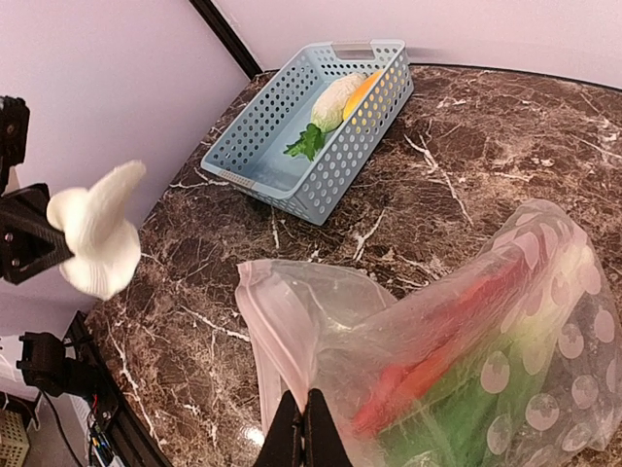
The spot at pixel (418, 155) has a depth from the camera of 0.40 m.
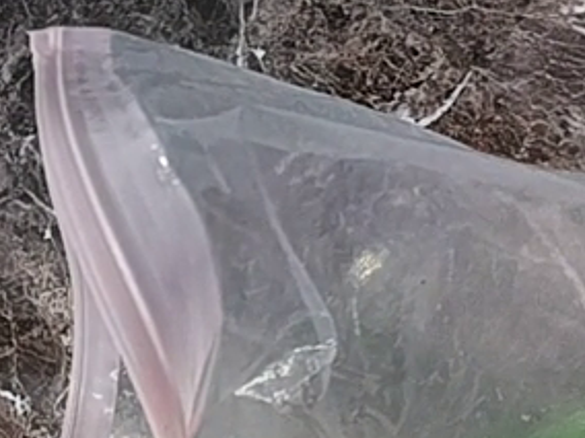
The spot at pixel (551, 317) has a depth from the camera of 0.25 m.
